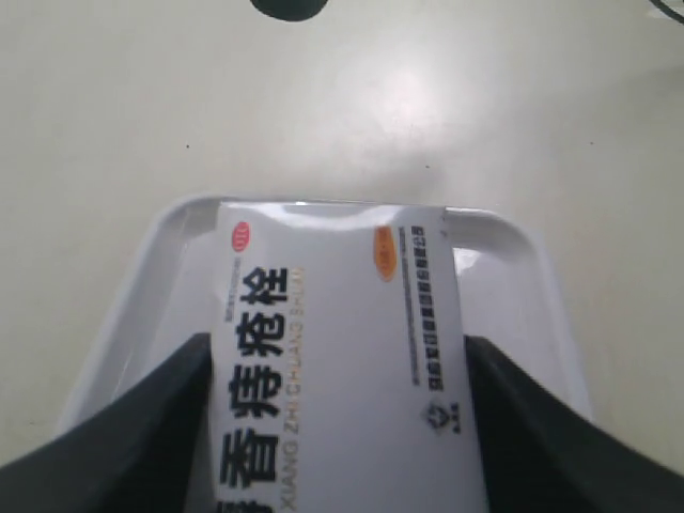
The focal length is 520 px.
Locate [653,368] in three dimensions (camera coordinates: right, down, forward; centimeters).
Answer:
(13.2, 5.7, 22.3)

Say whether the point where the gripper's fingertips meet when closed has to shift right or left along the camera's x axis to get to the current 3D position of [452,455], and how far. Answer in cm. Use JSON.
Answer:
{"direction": "right", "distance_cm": 1.8}

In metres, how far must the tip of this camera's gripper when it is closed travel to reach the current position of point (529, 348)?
0.134

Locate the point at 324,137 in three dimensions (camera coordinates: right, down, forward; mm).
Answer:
(-10, -59, 326)

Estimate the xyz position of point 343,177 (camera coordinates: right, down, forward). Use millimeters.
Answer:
(2, -32, 301)

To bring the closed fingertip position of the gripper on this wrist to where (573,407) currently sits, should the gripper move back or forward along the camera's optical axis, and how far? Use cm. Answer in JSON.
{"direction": "forward", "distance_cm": 8.5}

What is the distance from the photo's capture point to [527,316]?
0.237 metres

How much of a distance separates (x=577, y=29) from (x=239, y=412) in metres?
0.442

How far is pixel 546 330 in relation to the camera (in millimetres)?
229

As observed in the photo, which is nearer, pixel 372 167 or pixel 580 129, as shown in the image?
pixel 372 167

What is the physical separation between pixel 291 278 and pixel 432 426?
3.9 cm

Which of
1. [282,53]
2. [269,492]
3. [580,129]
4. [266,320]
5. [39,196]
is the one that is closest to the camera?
[269,492]

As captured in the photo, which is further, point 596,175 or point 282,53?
point 282,53

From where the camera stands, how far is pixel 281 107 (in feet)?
1.141

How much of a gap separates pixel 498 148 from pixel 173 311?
21.1 cm

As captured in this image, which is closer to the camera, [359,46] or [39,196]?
[39,196]

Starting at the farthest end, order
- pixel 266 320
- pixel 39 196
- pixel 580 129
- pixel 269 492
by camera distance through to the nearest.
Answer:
pixel 580 129 → pixel 39 196 → pixel 266 320 → pixel 269 492

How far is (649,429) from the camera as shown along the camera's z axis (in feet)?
0.673

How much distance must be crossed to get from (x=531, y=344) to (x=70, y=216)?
0.234m

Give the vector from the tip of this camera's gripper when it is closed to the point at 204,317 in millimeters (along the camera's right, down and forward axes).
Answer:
(-61, 6, 113)

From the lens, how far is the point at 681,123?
34.6 cm

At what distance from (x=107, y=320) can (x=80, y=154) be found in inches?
5.19

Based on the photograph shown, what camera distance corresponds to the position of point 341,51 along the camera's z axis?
1.309 ft

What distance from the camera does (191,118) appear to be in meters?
0.337

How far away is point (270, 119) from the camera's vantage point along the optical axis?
338 mm

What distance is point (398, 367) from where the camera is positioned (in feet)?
0.327

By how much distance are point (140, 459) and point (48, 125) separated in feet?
1.024
